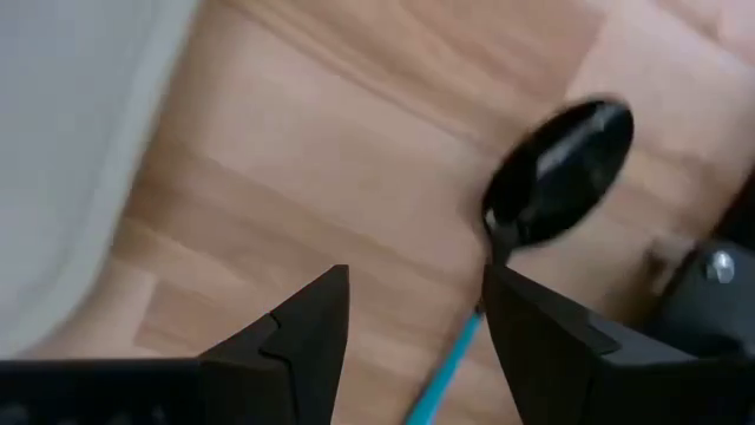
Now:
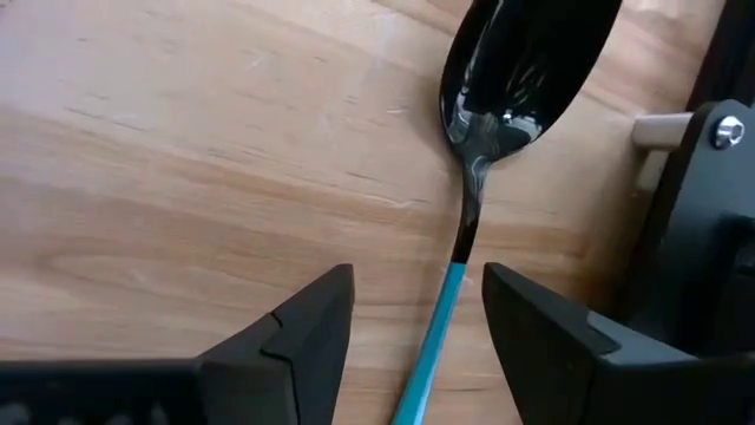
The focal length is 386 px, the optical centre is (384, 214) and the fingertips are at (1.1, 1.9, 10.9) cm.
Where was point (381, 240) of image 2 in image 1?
[424, 287]
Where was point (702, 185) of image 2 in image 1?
[695, 305]
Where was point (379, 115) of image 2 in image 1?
[439, 206]
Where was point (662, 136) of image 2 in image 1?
[672, 255]
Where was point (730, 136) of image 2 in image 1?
[719, 275]
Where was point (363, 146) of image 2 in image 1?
[424, 224]
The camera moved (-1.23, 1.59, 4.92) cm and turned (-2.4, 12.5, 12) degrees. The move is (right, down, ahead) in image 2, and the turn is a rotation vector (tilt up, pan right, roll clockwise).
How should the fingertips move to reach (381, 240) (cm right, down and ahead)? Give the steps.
Same point in image 1: (424, 287)
Lens distortion: small
Without the rotation = (424, 287) rotated by (2.4, -12.5, -12) degrees = (353, 269)
Parallax in y = 269 - 240 = 29 px
Pixels from centre = 269 - 214 = 55 px
Depth = (focal length × move down - pixels from centre × move ahead) / parallax = (386 × 1.59 - 55 × 4.92) / 29 = (613.74 - 270.6) / 29 = 343.14 / 29 = 11.8 cm
Right of the camera = (x - centre x) × depth / focal length = (381 - 384) × 11.8 / 386 = -0.1 cm
Down from the camera = (y - centre y) × depth / focal length = (240 - 214) × 11.8 / 386 = 0.8 cm
Offset = (right, down, depth) - fingertips = (-0.1, 0.8, 11.8) - (1.1, 1.9, 10.9) = (-1.2, -1.1, 0.9) cm
If I closed now, would that point be between the fingertips? maybe
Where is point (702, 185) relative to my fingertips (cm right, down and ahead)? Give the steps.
Same point in image 1: (695, 305)
Lens distortion: small
Without the rotation = (695, 305) rotated by (2.4, -12.5, -12) degrees = (583, 228)
Parallax in x = 583 - 702 = -119 px
Pixels from centre = 583 - 384 = 199 px
Depth = (focal length × move right - pixels from centre × move ahead) / parallax = (386 × (-1.23) - 199 × 4.92) / (-119) = (-474.78 - 979.08) / (-119) = -1453.86 / (-119) = 12.2 cm
Right of the camera ≈ 10.2 cm
Down from the camera ≈ -0.9 cm
Offset = (right, down, depth) - fingertips = (10.2, -0.9, 12.2) - (1.1, 1.9, 10.9) = (9.1, -2.8, 1.3) cm
If I closed now, would that point be between the fingertips? no
